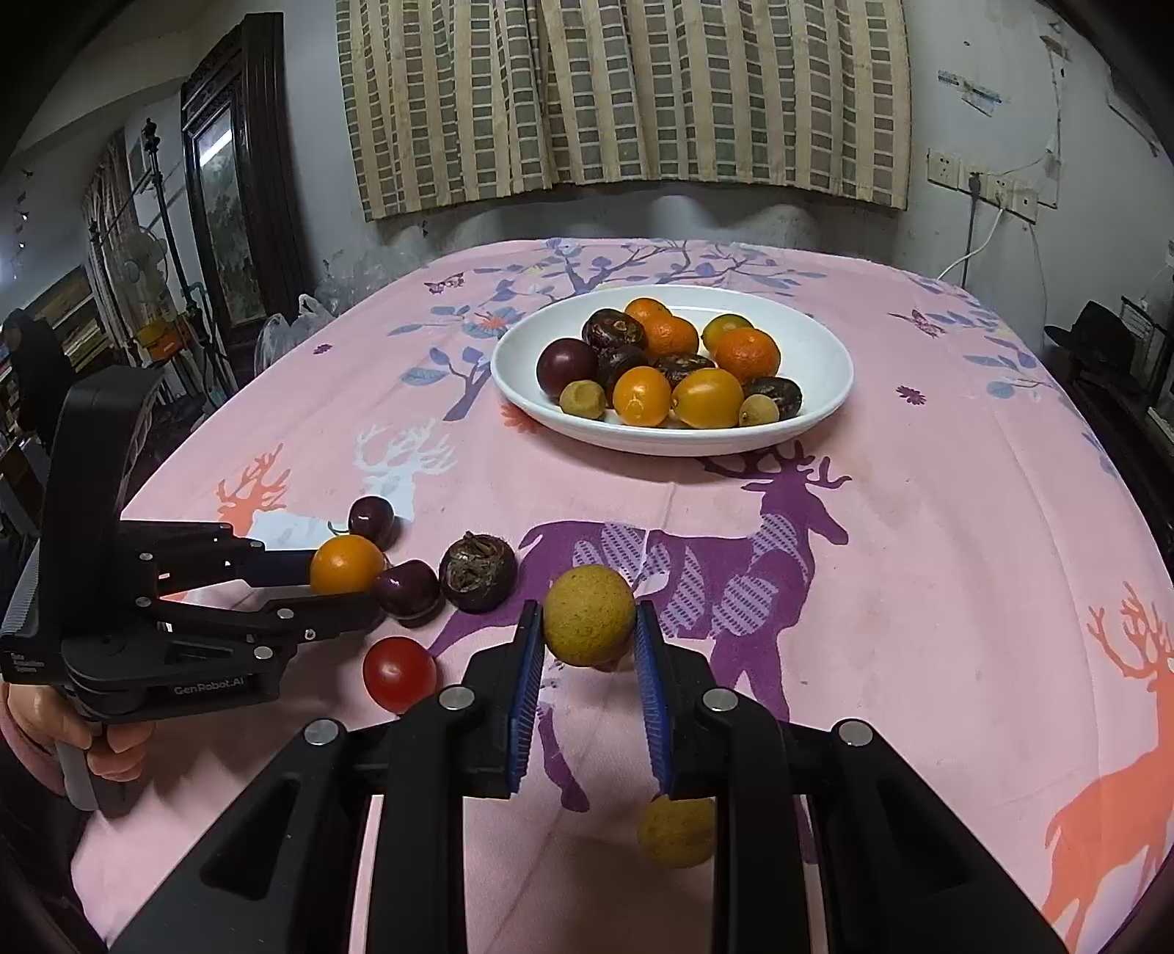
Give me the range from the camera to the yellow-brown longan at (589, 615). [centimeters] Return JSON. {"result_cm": 10.8}
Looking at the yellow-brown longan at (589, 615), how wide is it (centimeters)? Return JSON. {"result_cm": 2.4}
